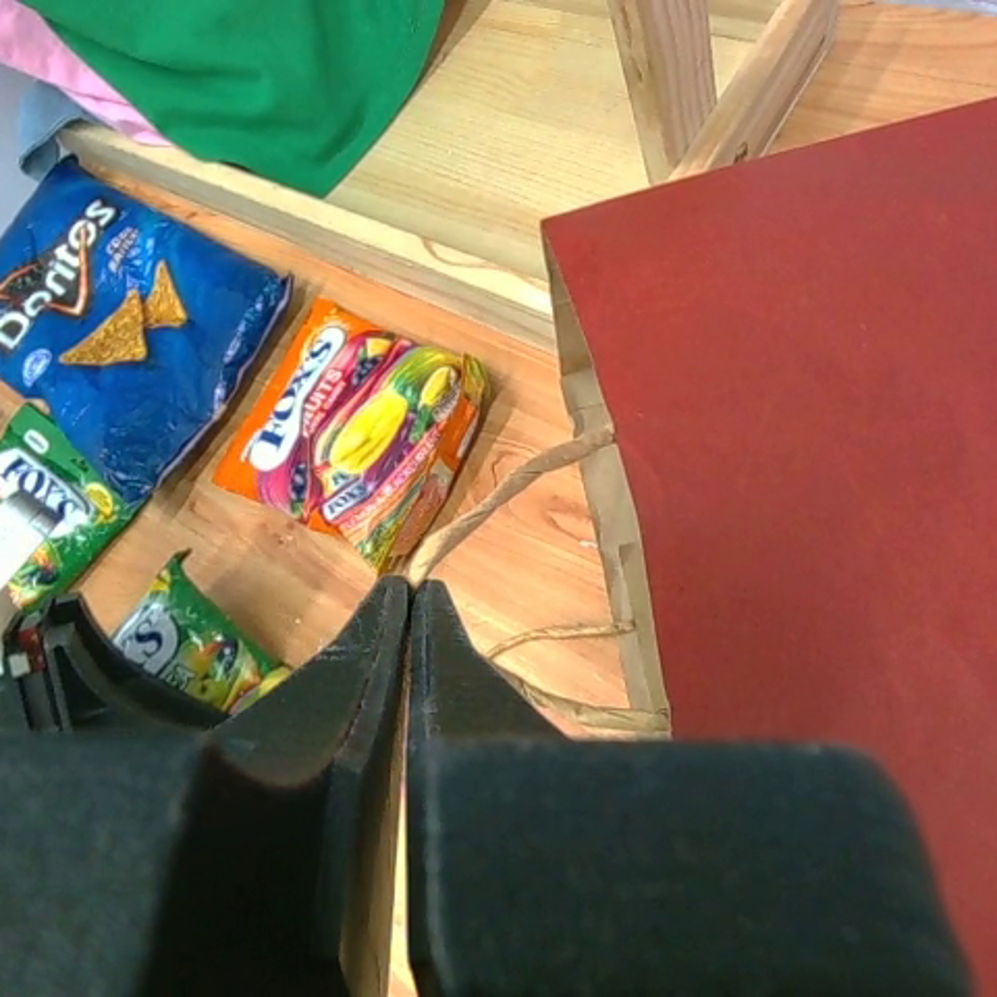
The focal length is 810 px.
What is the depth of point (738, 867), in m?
0.030
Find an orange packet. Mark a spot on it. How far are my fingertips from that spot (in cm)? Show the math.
Where the fingertips would meet: pixel (411, 599), depth ≈ 14.9 cm
Orange packet: pixel (354, 441), depth ≈ 44.3 cm
Forward = object depth - fingertip depth = 44.3 - 14.9 = 29.4 cm
Right of the fingertips ≈ -4.4 cm
Down from the fingertips ≈ -4.8 cm
Distance = √(forward² + right² + down²) = √(29.4² + (-4.4)² + (-4.8)²) = 30.1 cm
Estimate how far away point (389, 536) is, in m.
0.423
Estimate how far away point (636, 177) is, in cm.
46.6
